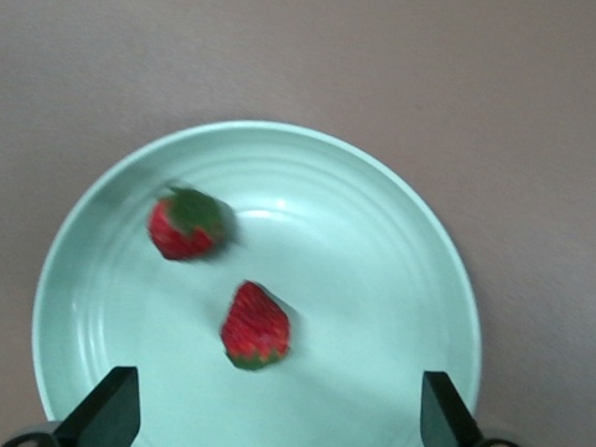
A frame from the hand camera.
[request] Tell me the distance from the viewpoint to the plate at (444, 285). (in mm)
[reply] 207
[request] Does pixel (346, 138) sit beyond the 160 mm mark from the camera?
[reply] yes
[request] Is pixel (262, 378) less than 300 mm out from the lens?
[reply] yes
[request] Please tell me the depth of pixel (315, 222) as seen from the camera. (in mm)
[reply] 225
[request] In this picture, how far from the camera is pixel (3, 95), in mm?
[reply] 245
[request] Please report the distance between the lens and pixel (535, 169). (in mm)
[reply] 218
